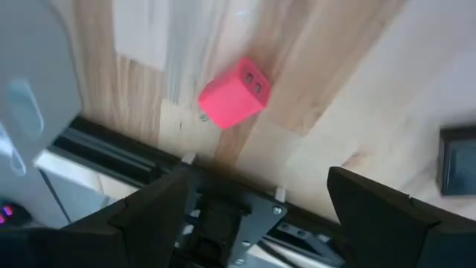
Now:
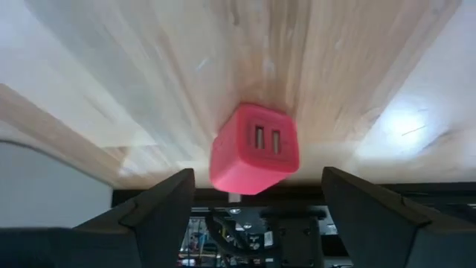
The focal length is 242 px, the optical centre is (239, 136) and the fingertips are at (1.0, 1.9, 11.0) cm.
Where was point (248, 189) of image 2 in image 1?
[225, 114]
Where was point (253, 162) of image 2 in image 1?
[242, 85]
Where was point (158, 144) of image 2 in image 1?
[164, 71]
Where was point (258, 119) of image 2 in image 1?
[252, 70]
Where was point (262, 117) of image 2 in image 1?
[254, 71]
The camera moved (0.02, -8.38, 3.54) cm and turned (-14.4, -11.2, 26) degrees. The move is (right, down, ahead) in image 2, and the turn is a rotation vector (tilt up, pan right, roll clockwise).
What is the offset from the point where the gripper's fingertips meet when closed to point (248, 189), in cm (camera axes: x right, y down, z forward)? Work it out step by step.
Same point in image 1: (225, 114)
Lens distortion: small
Corrected for the turn = (225, 114) rotated by (14.4, 11.2, -26) degrees = (249, 50)
Shift in y = 50 - 189 = -139 px
Pixels from centre = 50 - 136 = -86 px
Depth = (focal length * move down - pixels from centre * move ahead) / shift = (242 * (-8.38) - (-86) * 3.54) / (-139) = (-2027.96 - (-304.44)) / (-139) = -1723.52 / (-139) = 12.4 cm
Right of the camera = (x - centre x) * depth / focal length = (248 - 239) * 12.4 / 242 = 0.5 cm
Down from the camera = (y - centre y) * depth / focal length = (189 - 136) * 12.4 / 242 = 2.7 cm
From the fingertips = (right, down, depth) - fingertips = (0.5, 2.7, 12.4) - (1.0, 1.9, 11.0) = (-0.5, 0.8, 1.4) cm
Between the fingers? maybe
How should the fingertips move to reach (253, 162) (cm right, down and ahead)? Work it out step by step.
Same point in image 1: (242, 85)
Lens distortion: small
Corrected for the turn = (242, 85) rotated by (14.4, 11.2, -26) degrees = (251, 11)
Shift in y = 11 - 162 = -151 px
Pixels from centre = 11 - 136 = -125 px
Depth = (focal length * move down - pixels from centre * move ahead) / shift = (242 * (-8.38) - (-125) * 3.54) / (-151) = (-2027.96 - (-442.5)) / (-151) = -1585.46 / (-151) = 10.5 cm
Right of the camera = (x - centre x) * depth / focal length = (253 - 239) * 10.5 / 242 = 0.6 cm
Down from the camera = (y - centre y) * depth / focal length = (162 - 136) * 10.5 / 242 = 1.1 cm
From the fingertips = (right, down, depth) - fingertips = (0.6, 1.1, 10.5) - (1.0, 1.9, 11.0) = (-0.4, -0.8, -0.5) cm
Between the fingers? yes
